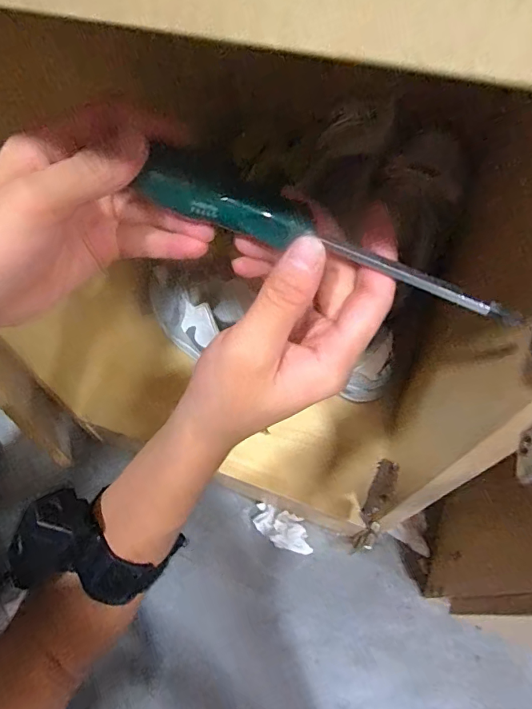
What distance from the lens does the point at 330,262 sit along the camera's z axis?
23.0cm

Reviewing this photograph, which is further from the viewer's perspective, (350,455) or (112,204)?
(350,455)

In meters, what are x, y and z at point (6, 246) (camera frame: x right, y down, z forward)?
(-0.117, -0.048, 0.199)

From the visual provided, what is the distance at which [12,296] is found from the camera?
21.9cm

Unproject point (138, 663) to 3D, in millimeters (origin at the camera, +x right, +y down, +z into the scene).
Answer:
(-155, 375, 520)

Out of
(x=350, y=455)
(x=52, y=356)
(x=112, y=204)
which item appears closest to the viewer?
(x=112, y=204)

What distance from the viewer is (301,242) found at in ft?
0.682

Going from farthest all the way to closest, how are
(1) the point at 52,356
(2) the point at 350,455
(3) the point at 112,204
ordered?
(2) the point at 350,455, (1) the point at 52,356, (3) the point at 112,204

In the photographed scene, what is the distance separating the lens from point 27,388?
48.8cm

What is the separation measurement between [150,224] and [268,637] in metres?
0.516

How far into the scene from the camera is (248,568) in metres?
0.580

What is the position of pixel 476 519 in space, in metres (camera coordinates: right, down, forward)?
(0.222, 0.177, 0.497)

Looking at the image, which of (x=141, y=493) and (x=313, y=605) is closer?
(x=141, y=493)

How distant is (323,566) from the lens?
1.931ft

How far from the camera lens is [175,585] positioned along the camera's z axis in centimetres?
57.0

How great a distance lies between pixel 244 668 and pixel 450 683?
239 mm

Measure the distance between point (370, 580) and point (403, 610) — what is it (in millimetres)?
50

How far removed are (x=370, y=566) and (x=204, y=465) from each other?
43.5 centimetres

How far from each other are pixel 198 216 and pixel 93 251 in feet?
0.242

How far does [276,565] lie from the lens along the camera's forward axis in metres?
0.584

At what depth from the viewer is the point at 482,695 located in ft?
1.706

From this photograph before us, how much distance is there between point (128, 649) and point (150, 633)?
31 mm

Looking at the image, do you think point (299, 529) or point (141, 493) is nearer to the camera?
point (141, 493)
